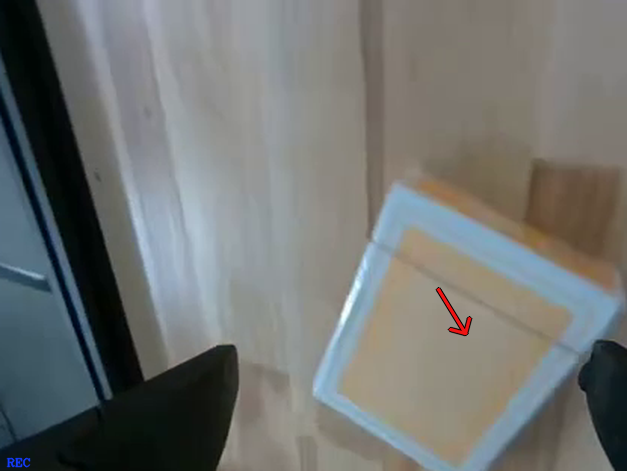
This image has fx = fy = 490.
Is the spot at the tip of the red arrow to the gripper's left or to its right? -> right
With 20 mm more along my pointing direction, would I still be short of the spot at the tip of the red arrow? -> Yes.
